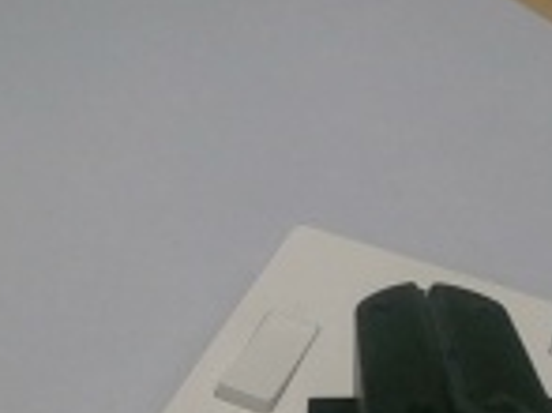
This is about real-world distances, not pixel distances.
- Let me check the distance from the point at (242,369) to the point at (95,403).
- 5 centimeters or so.
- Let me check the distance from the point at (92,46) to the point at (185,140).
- 8 centimeters or so.
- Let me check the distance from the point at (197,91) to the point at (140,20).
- 6 centimeters or so.
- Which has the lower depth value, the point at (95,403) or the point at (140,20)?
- The point at (95,403) is in front.
